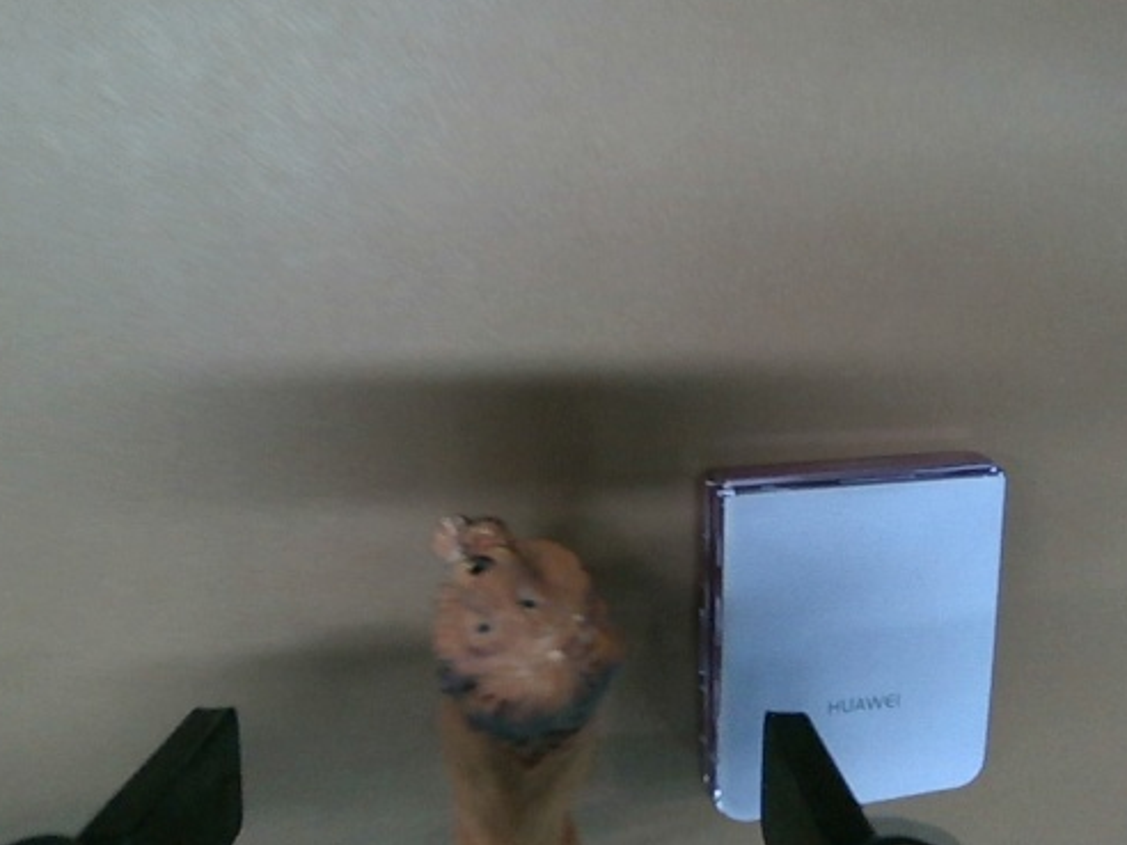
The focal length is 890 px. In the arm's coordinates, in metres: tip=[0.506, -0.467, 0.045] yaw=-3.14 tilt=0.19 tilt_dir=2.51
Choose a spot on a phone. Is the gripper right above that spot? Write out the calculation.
Phone: pixel (850, 591)
Spot straight below the gripper: (503, 732)
Offset right in the image ~ 0.089 m
Offset up in the image ~ 0.003 m
Image right, in the arm's axes = (cos(yaw), sin(yaw)) = (cos(-3.14), sin(-3.14)) = (-1.000, -0.002)
Image up, in the arm's axes = (-sin(yaw), cos(yaw)) = (0.002, -1.000)
Move = offset right * image right + offset up * image up = 0.089 * (-1.000, -0.002) + 0.003 * (0.002, -1.000) = (-0.089, -0.003) m
Target = tip + move = (0.506, -0.467) + (-0.089, -0.003) = (0.417, -0.470) m
Length of the move = sqrt((-0.089)**2 + (-0.003)**2) = 0.089 m
Lined up (within 0.02 m)? 0.089 >= 0.02, so no
